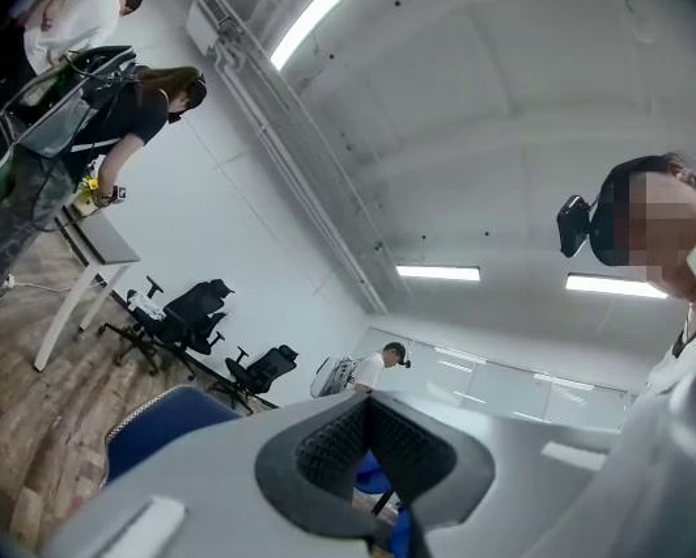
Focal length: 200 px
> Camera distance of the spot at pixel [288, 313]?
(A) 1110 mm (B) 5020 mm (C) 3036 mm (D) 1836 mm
(C) 3036 mm
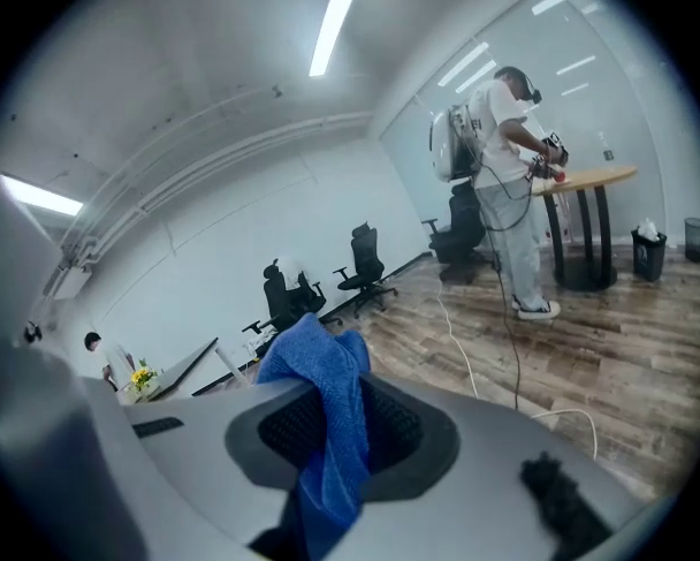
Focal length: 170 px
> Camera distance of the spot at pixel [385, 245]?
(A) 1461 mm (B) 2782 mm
(B) 2782 mm
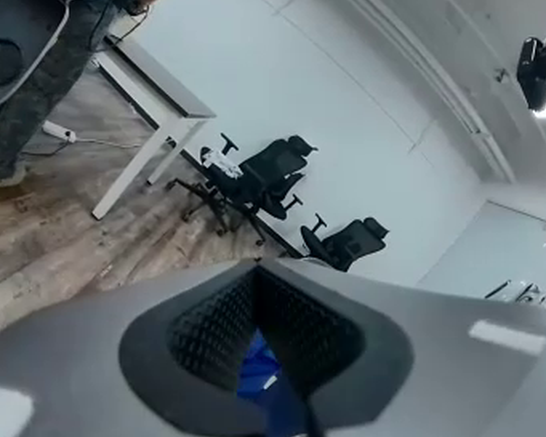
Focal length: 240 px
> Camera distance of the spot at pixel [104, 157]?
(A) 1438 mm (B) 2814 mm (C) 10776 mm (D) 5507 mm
(A) 1438 mm
